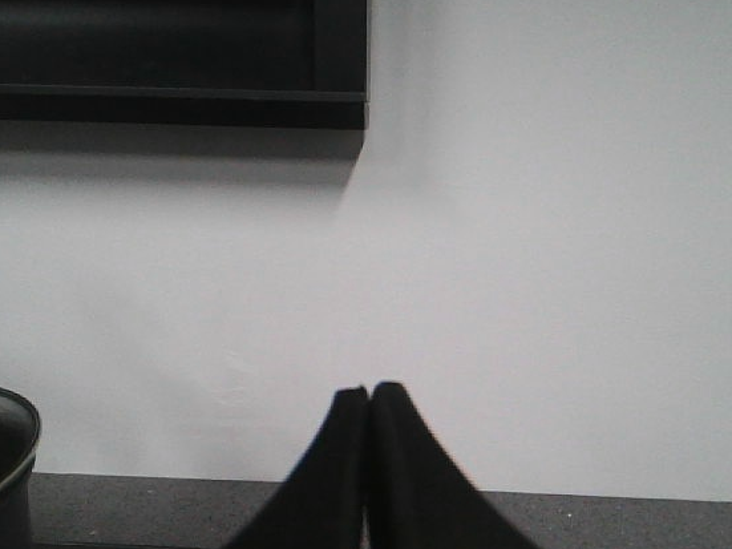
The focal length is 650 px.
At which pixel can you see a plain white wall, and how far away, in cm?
[583, 217], 53.0 cm

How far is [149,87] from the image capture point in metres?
0.482

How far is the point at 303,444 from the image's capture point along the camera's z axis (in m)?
0.582

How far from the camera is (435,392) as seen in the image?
0.568 m

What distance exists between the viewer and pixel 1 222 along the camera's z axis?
54.9 cm

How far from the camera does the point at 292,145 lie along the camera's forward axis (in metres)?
0.524

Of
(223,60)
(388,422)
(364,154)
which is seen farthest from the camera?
(364,154)

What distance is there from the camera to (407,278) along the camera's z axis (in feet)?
1.791

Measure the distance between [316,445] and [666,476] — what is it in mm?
582

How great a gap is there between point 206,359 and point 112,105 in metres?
0.222

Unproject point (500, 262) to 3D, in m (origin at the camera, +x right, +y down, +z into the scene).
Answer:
(0.112, -0.010, 0.541)

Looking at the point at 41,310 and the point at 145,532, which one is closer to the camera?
the point at 145,532

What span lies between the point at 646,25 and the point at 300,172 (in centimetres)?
29.0

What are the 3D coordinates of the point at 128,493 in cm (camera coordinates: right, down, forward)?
(-20.0, 18.4, 56.0)

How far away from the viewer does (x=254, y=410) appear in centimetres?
57.7

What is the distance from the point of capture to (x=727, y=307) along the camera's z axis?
54.3cm

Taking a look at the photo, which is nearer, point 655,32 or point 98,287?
point 655,32

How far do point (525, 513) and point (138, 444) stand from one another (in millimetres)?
338
